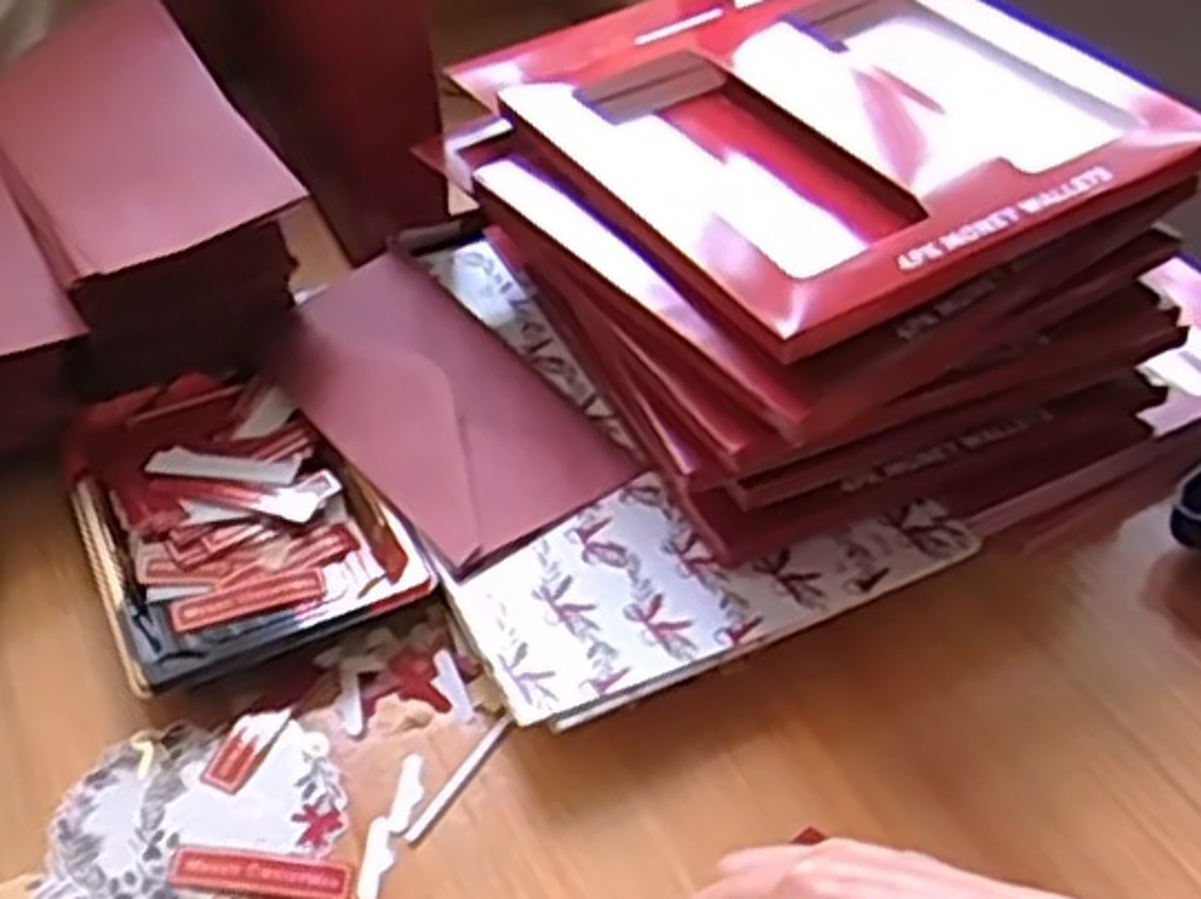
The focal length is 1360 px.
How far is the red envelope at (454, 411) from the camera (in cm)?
56.0
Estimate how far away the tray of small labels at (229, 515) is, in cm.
54.4
